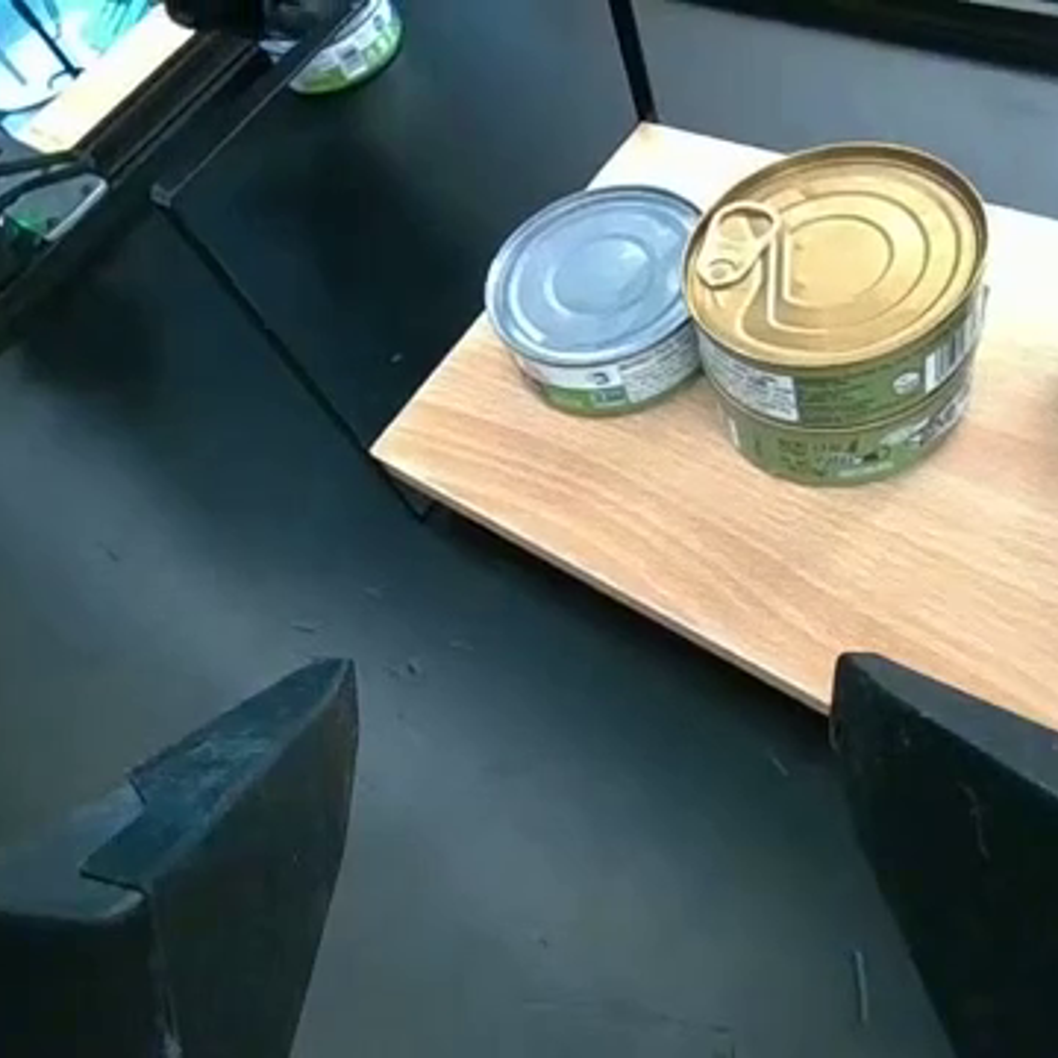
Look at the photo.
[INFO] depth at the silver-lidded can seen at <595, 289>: 34.1 centimetres
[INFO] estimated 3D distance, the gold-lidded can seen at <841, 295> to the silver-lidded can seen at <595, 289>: 9.9 centimetres
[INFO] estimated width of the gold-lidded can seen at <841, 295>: 8.2 centimetres
